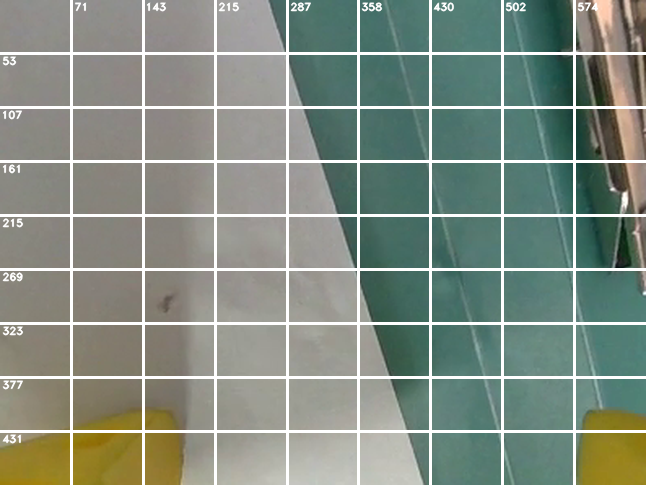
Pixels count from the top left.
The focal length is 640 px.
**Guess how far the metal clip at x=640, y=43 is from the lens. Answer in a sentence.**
The metal clip at x=640, y=43 sits about 10.2 cm away.

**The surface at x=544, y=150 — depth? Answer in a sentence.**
I'd estimate 10.6 cm.

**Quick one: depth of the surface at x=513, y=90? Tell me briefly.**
About 10.2 cm from the camera.

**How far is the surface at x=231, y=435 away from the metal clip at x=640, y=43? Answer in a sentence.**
My estimate is 9.2 cm.

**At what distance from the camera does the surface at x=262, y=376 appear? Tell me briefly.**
Looks like 10.0 cm.

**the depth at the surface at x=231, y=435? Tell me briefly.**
Approximately 10.0 cm.

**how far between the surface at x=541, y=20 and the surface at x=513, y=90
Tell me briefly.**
Approximately 1.2 cm.

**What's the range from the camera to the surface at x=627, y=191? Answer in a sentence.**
The depth is 10.8 cm.

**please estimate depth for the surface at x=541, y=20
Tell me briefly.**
About 10.1 cm from the camera.

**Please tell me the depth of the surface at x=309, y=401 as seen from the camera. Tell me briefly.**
Around 10.3 cm.

